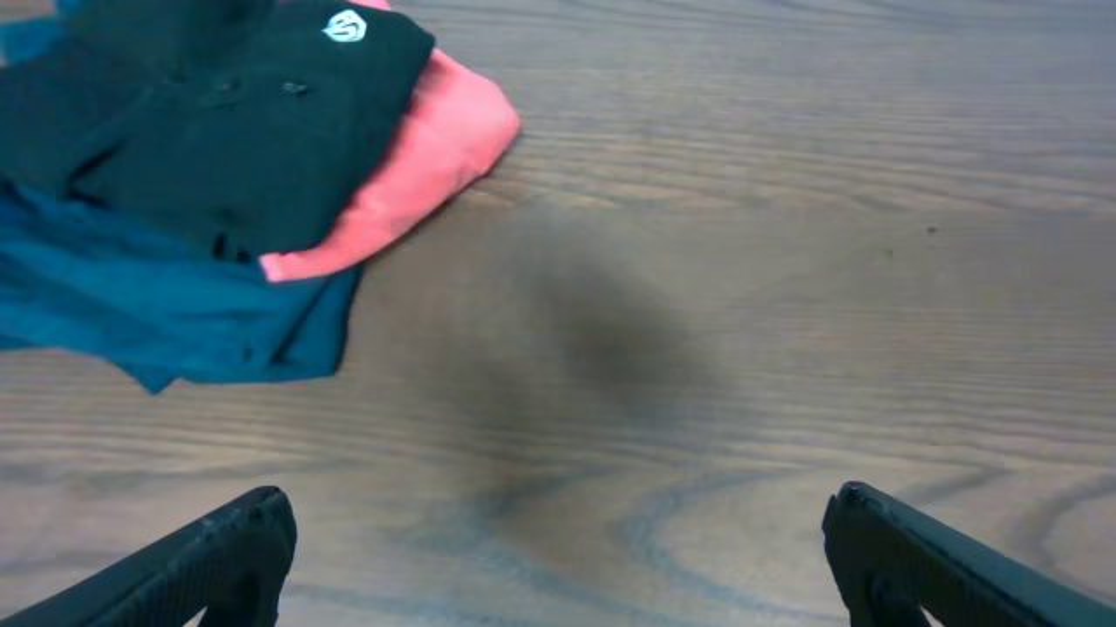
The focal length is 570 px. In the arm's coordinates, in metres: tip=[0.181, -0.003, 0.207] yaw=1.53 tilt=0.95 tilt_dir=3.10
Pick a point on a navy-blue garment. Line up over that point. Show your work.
Navy-blue garment: pixel (114, 295)
Going straight down, the gripper lands at: (557, 581)
Offset right in the picture ≈ -0.248 m
Offset up in the picture ≈ 0.139 m
Picture right, in the arm's axes = (cos(yaw), sin(yaw)) = (cos(1.53), sin(1.53)) = (0.041, 0.999)
Picture up, in the arm's axes = (-sin(yaw), cos(yaw)) = (-0.999, 0.041)
Move = offset right * picture right + offset up * picture up = -0.248 * (0.041, 0.999) + 0.139 * (-0.999, 0.041) = (-0.149, -0.242) m
New position = tip + move = (0.181, -0.003) + (-0.149, -0.242) = (0.032, -0.245) m
Distance to move = sqrt((-0.149)^2 + (-0.242)^2) = 0.284 m
Lined up already (within 0.02 m)? 0.284 >= 0.02, so no
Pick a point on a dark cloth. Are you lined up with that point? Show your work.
Dark cloth: pixel (196, 115)
Going straight down, the gripper lands at: (557, 581)
Offset right in the picture ≈ -0.198 m
Offset up in the picture ≈ 0.221 m
Picture right, in the arm's axes = (cos(yaw), sin(yaw)) = (cos(1.53), sin(1.53)) = (0.041, 0.999)
Picture up, in the arm's axes = (-sin(yaw), cos(yaw)) = (-0.999, 0.041)
Move = offset right * picture right + offset up * picture up = -0.198 * (0.041, 0.999) + 0.221 * (-0.999, 0.041) = (-0.229, -0.189) m
New position = tip + move = (0.181, -0.003) + (-0.229, -0.189) = (-0.048, -0.192) m
Distance to move = sqrt((-0.229)^2 + (-0.189)^2) = 0.297 m
Lined up (within 0.02 m)? 0.297 >= 0.02, so no
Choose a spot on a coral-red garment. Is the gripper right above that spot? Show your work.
Coral-red garment: pixel (459, 128)
Going straight down, the gripper lands at: (557, 581)
Offset right in the picture ≈ -0.068 m
Offset up in the picture ≈ 0.269 m
Picture right, in the arm's axes = (cos(yaw), sin(yaw)) = (cos(1.53), sin(1.53)) = (0.041, 0.999)
Picture up, in the arm's axes = (-sin(yaw), cos(yaw)) = (-0.999, 0.041)
Move = offset right * picture right + offset up * picture up = -0.068 * (0.041, 0.999) + 0.269 * (-0.999, 0.041) = (-0.272, -0.057) m
New position = tip + move = (0.181, -0.003) + (-0.272, -0.057) = (-0.091, -0.060) m
Distance to move = sqrt((-0.272)^2 + (-0.057)^2) = 0.278 m
Lined up (within 0.02 m)? 0.278 >= 0.02, so no
